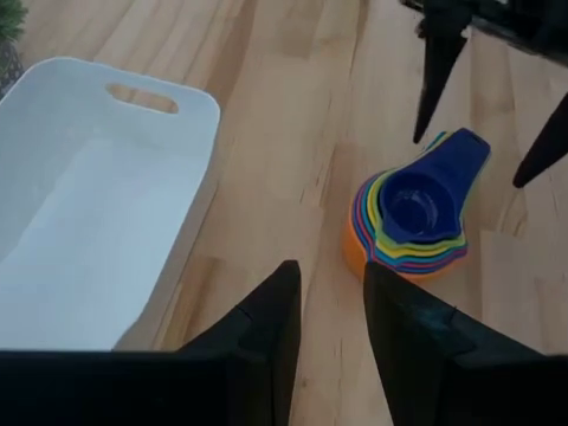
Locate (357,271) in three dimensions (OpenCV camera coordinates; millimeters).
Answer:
(58, 46, 299)

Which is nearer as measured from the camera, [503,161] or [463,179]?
[463,179]

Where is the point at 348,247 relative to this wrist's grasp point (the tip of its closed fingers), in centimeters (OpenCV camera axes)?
(3.6, 0.8, 19.6)

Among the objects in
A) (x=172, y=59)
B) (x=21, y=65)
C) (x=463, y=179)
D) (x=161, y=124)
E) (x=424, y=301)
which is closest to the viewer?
(x=424, y=301)

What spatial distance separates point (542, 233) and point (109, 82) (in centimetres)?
39.3

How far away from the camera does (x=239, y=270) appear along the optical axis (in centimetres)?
30.4

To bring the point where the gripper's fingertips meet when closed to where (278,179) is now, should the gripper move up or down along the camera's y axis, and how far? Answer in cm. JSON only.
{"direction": "up", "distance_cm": 5.1}

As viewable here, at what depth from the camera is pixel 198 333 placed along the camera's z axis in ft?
0.913

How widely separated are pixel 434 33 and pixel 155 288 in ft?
0.757

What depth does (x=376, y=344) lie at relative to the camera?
93 millimetres

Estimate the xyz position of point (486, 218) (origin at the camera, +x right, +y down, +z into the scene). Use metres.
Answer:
(0.189, 0.005, 0.345)

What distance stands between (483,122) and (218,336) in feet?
1.394

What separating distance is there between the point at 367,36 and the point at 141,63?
0.261m

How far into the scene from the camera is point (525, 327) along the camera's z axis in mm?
298

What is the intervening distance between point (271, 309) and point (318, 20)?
0.467 metres

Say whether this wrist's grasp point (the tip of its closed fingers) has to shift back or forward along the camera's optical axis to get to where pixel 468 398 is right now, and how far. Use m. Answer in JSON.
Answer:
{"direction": "back", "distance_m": 0.055}

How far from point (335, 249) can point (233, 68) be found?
228mm

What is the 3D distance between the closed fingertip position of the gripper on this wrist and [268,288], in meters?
0.030

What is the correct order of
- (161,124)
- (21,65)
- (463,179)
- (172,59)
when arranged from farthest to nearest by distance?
(172,59)
(21,65)
(161,124)
(463,179)

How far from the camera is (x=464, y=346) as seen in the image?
2.36 inches

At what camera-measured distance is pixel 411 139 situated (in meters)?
0.384

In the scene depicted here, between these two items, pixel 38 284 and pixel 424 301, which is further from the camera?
pixel 38 284

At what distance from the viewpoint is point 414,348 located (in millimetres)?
71

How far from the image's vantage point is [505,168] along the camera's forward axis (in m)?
0.376

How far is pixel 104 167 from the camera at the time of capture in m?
0.337

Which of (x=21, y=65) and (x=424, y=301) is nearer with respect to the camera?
(x=424, y=301)

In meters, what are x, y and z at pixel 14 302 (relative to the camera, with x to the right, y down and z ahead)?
(-0.189, 0.063, 0.276)
